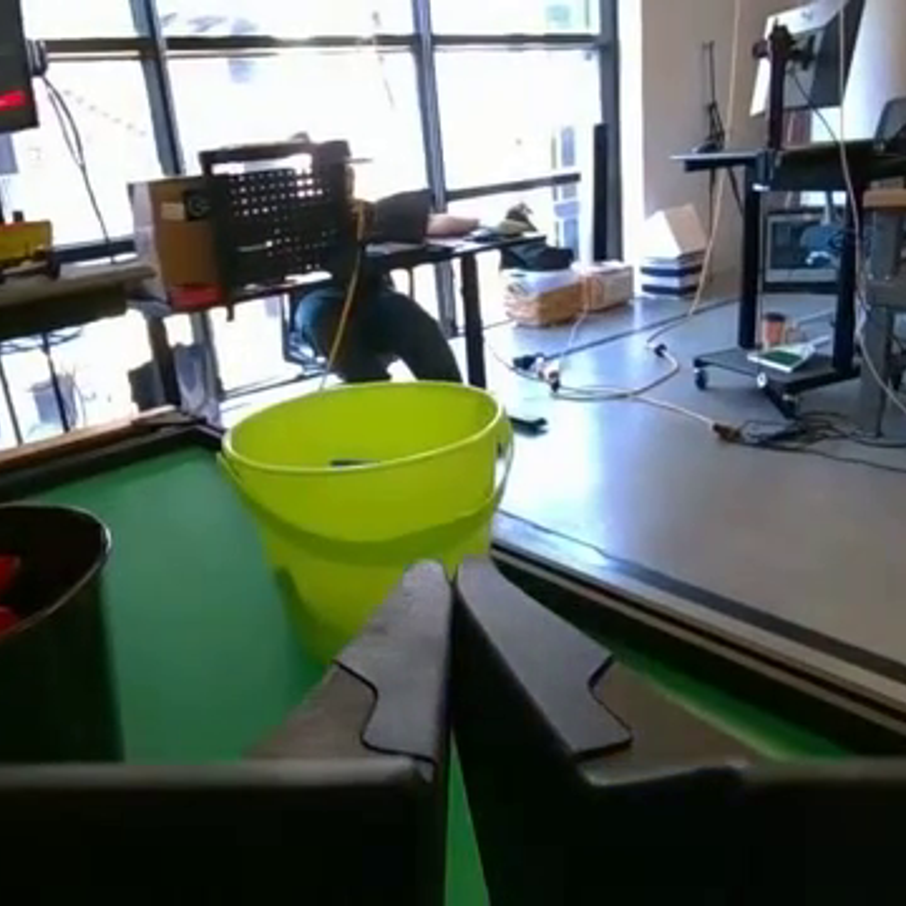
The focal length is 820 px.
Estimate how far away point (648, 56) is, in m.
4.700
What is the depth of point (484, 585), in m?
0.094
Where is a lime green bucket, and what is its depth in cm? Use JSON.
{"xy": [403, 504], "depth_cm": 36.4}
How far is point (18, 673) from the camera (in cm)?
27.6
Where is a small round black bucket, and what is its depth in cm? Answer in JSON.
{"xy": [13, 703], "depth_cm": 27.7}
